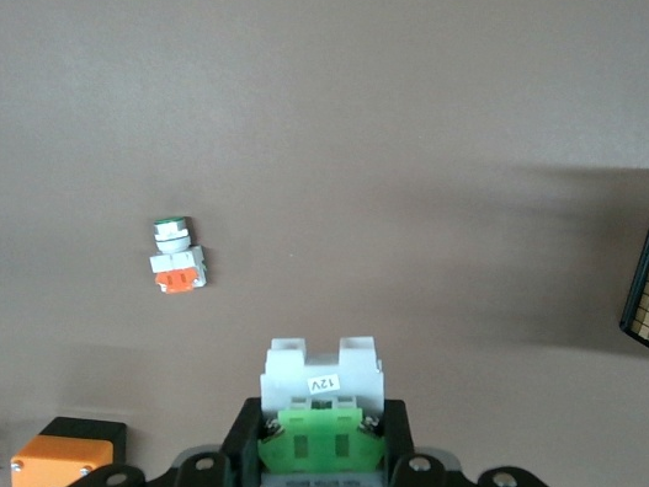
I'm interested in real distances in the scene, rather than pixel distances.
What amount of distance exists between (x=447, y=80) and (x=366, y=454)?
0.346m

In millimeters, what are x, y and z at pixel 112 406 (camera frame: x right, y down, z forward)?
(-207, 160, 471)

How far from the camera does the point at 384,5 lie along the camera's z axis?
39.5 centimetres

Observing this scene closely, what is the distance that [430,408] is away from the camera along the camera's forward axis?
46.4 centimetres

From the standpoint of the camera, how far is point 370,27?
0.399 m

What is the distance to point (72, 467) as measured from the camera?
1.358ft

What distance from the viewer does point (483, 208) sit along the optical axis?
16.71 inches

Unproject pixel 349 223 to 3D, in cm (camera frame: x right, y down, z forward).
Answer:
(2.3, -1.8, 43.0)

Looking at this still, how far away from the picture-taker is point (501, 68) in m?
0.401

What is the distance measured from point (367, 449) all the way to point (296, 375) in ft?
0.101

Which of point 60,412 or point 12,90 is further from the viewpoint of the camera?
point 60,412

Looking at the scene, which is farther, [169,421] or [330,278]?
[169,421]

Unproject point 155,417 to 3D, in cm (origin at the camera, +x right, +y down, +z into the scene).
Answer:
(-16.6, 17.2, 47.3)

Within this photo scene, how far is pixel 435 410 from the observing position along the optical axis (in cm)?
46.4

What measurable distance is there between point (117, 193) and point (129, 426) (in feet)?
0.753

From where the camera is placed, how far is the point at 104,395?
469mm

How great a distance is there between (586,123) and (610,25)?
81 millimetres

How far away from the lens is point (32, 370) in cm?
46.5

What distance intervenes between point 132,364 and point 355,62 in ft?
1.133

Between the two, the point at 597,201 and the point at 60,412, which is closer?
the point at 597,201

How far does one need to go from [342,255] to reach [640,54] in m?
0.310
